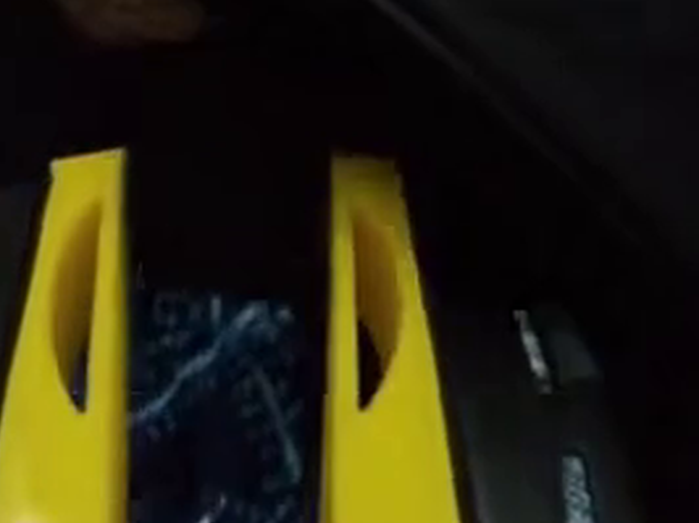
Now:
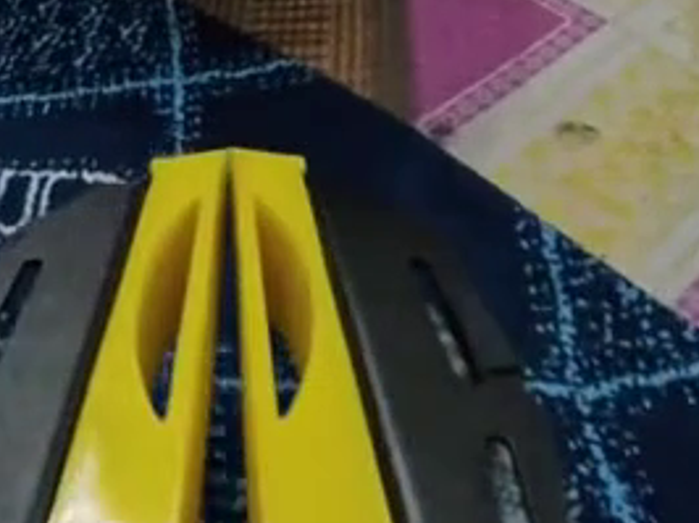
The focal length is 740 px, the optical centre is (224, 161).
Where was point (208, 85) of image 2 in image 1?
out of view
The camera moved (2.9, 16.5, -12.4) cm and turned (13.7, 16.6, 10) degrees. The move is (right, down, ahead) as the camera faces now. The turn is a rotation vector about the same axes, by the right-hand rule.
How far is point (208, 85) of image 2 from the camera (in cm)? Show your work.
Same point in image 1: out of view, so can't triangulate
Depth by eye ≈ 25.8 cm
